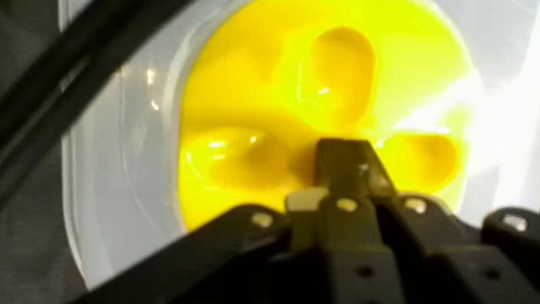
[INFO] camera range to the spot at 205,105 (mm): 171
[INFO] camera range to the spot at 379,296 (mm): 94
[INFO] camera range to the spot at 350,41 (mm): 168
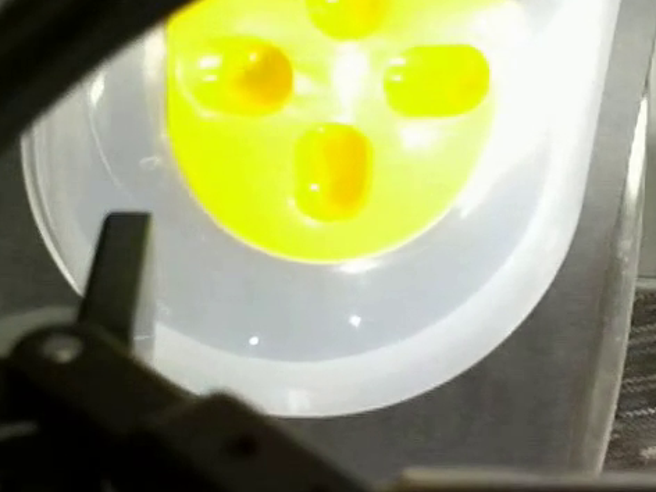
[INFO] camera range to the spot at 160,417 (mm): 97
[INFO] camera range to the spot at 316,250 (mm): 283
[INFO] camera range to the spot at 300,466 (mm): 91
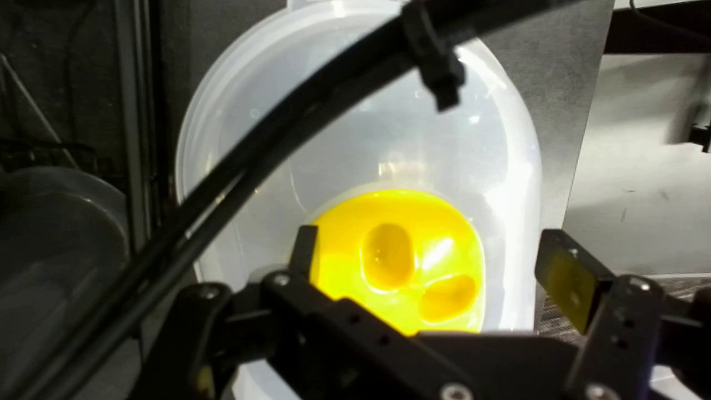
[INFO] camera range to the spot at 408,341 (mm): 85
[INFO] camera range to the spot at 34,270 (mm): 166
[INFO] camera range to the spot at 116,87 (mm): 214
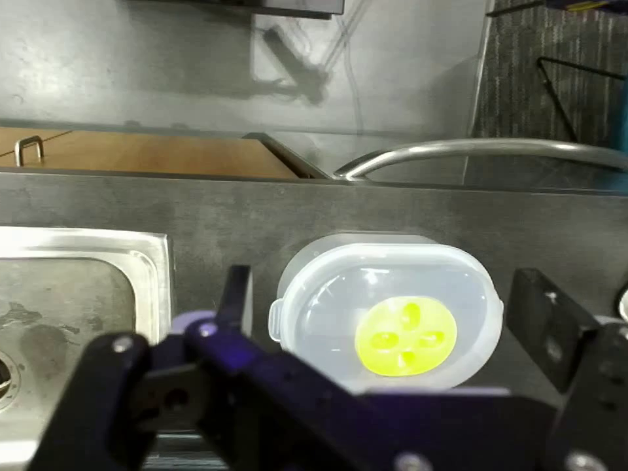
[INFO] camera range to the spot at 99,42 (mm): 1302
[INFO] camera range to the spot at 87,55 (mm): 1302
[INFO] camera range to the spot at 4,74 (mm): 1263
